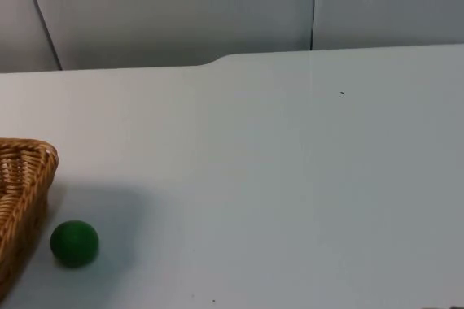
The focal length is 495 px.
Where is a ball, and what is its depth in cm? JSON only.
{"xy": [74, 242], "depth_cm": 47.2}
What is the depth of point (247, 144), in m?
0.619
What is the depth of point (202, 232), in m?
0.518
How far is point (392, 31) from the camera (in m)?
0.794
